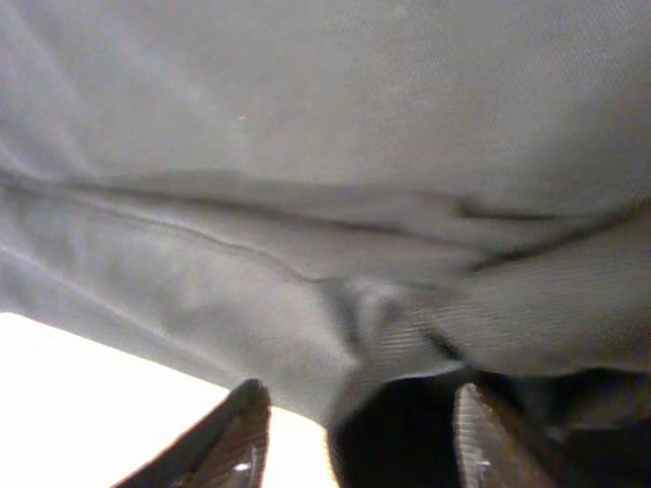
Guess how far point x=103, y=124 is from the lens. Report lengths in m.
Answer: About 0.203 metres
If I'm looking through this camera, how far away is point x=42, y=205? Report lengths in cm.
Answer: About 24.2 centimetres
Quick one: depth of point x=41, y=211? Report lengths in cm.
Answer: About 24.3 centimetres
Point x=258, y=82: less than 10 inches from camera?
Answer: Yes
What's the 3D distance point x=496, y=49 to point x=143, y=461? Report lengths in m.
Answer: About 0.272 metres
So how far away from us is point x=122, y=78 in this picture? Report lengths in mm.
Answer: About 188 millimetres
